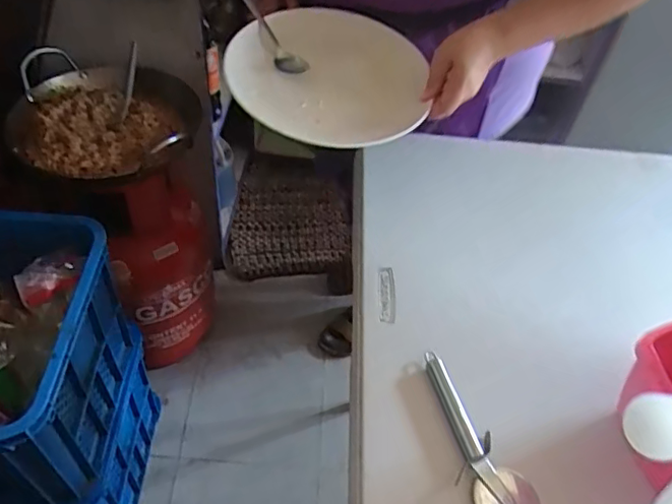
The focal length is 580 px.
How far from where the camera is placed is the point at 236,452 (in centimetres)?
130.2

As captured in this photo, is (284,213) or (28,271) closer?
(28,271)

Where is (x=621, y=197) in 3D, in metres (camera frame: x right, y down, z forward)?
(0.400, -0.076, 0.825)

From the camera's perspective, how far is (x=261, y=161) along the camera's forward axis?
6.025 ft

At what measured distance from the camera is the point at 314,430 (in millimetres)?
1332

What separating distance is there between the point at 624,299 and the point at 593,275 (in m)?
0.049

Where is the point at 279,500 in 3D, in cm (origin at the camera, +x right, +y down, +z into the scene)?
(-12.3, 53.7, 124.7)

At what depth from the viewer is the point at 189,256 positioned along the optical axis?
1.207 meters

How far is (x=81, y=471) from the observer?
0.875 m

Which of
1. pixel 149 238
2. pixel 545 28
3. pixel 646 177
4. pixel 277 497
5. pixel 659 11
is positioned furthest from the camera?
pixel 659 11

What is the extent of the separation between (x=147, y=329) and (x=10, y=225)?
38.9 centimetres

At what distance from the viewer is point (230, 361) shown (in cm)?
145.4

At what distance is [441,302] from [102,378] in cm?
58.2

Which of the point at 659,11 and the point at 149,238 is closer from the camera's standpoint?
the point at 149,238

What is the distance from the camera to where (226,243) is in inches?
66.87

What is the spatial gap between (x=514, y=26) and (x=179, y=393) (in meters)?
1.083

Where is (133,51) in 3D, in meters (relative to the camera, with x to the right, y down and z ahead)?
(-0.391, -0.388, 1.114)

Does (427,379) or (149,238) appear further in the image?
(149,238)

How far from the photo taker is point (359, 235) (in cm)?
72.2

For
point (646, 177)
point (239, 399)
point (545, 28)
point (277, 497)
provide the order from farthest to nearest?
point (239, 399), point (277, 497), point (646, 177), point (545, 28)

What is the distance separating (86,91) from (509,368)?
889 millimetres

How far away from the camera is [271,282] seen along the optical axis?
1640mm

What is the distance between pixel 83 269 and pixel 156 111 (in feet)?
1.343
